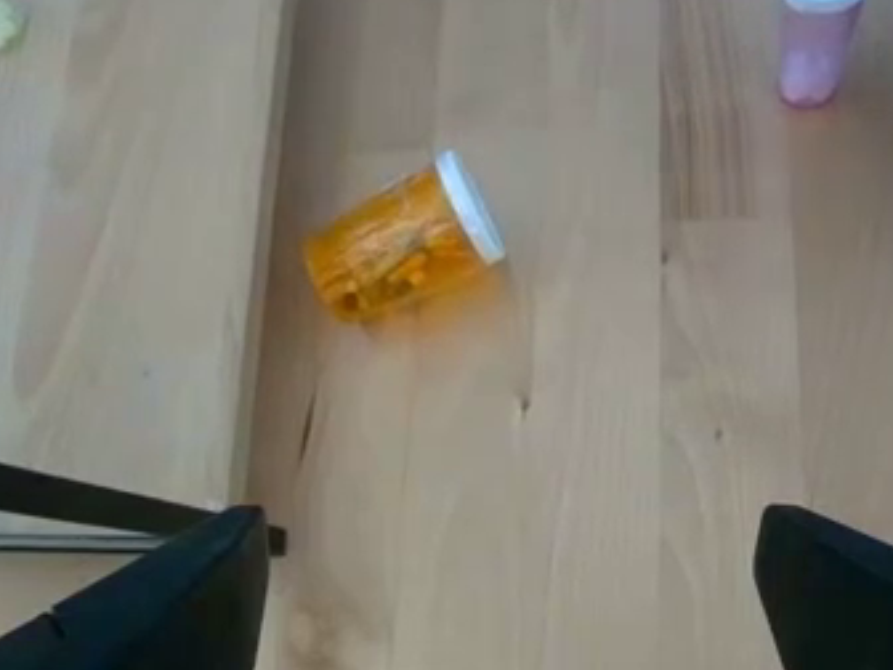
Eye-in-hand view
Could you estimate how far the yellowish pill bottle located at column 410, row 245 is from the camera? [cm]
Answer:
31.4 cm
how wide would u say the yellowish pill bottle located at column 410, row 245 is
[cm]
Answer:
4.3 cm
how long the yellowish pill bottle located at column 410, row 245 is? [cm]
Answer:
7.0 cm
